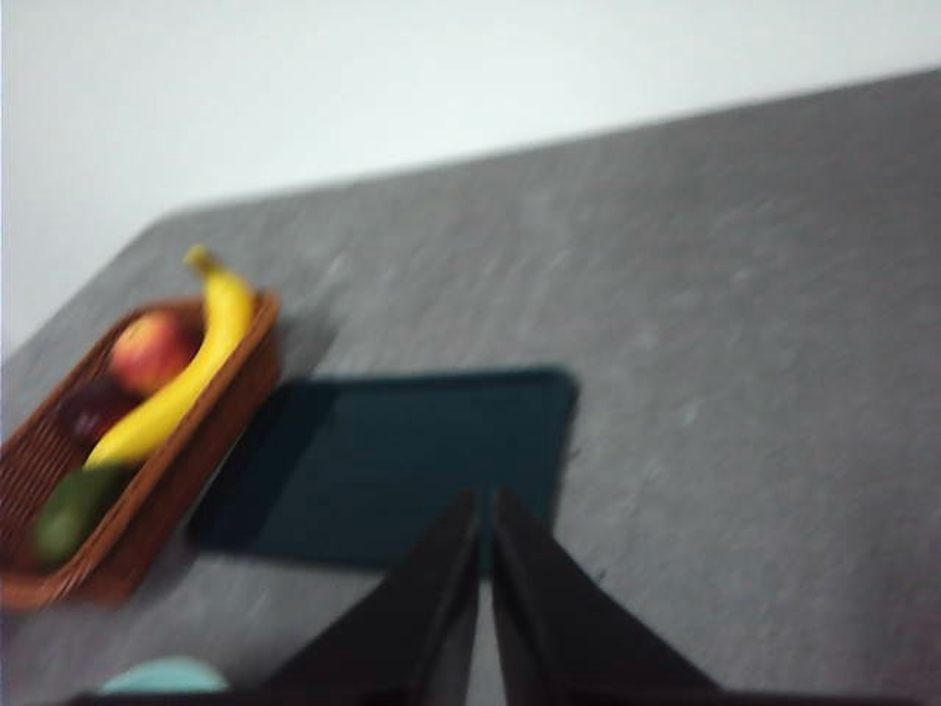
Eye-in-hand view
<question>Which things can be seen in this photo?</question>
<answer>Brown basket, banana, other fruit-like items, dark rectangular object, pale teal object, gripper fingers</answer>
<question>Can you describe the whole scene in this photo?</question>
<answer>A brown basket holding a banana and other fruit-like items sits on the left of a grey surface, next to a flat, dark rectangular object. Part of a pale teal object shows at the lower left, and dark gripper fingers reach in from the bottom. A plain pale background fills the top of the view.</answer>
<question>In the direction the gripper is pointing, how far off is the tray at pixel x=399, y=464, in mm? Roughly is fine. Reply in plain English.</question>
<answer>293 mm.</answer>
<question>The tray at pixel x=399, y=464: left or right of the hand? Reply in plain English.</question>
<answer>My answer: left.</answer>
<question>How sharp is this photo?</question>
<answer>The photo is blurry, with soft edges throughout.</answer>
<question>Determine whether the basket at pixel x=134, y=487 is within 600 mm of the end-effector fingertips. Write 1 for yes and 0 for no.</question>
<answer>1</answer>
